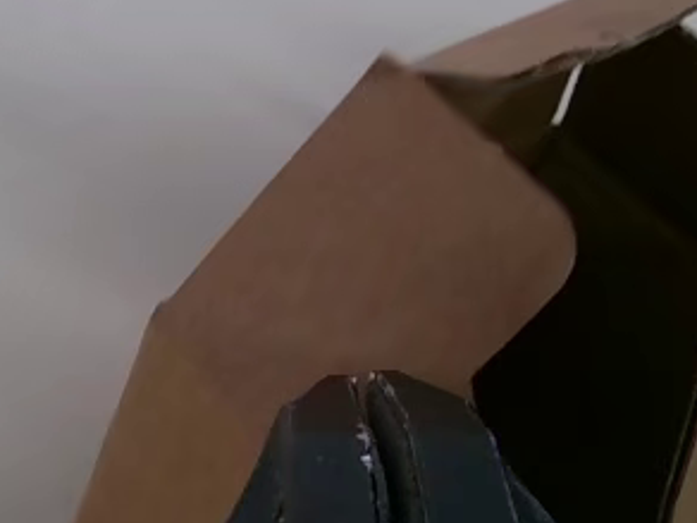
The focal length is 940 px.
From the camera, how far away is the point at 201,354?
111 mm

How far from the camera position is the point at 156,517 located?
0.128 m

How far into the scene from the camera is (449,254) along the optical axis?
10.4 cm

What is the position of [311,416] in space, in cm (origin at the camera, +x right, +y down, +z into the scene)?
(-0.3, 1.4, 8.4)

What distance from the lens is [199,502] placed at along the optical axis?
0.118 meters

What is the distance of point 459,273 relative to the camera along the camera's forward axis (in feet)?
0.339

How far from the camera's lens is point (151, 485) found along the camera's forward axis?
0.126 metres

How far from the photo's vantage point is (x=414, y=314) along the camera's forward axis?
0.344 ft

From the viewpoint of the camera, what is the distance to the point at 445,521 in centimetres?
6.6

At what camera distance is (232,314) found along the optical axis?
0.111 m
